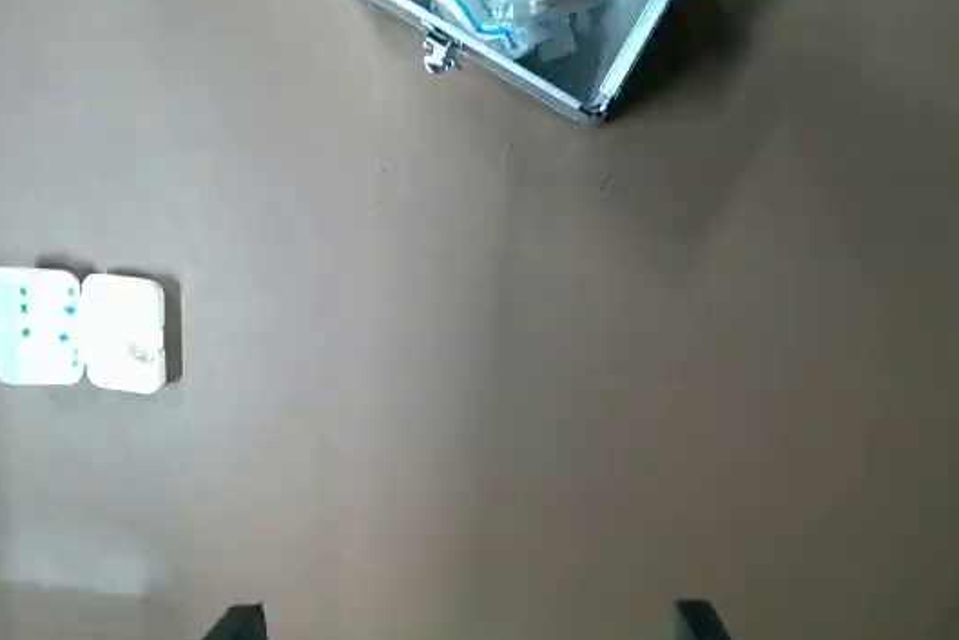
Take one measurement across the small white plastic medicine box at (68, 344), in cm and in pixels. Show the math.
Actual size ≈ 10.5 cm
Opposite edges: (66, 383), (73, 276)
Apparent size = sqrt((73 - 66)^2 + (383 - 276)^2) = 107 px
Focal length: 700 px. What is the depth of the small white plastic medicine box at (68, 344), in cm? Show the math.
Depth = focal length * actual size / apparent size = 700 * 10.5 / 107 = 68.7 cm
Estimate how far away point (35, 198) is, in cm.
65.4
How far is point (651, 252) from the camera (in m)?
0.61
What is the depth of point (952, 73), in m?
0.56
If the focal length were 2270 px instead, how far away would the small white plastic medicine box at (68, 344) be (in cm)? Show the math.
Depth = focal length * actual size / apparent size = 2270 * 10.5 / 107 = 222.8 cm
